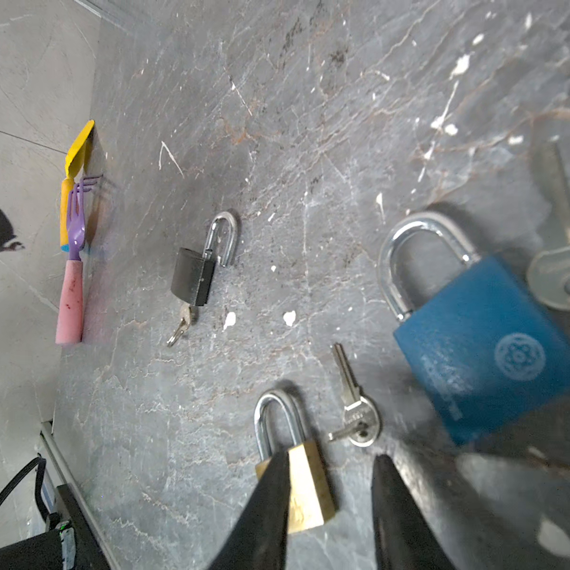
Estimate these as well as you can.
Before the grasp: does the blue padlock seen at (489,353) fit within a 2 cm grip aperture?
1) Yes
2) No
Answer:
2
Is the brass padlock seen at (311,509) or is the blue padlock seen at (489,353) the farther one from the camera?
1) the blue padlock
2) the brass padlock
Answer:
2
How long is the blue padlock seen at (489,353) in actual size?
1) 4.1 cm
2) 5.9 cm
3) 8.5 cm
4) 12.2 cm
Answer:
2
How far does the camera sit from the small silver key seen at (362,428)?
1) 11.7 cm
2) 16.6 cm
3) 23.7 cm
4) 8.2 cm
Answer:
1
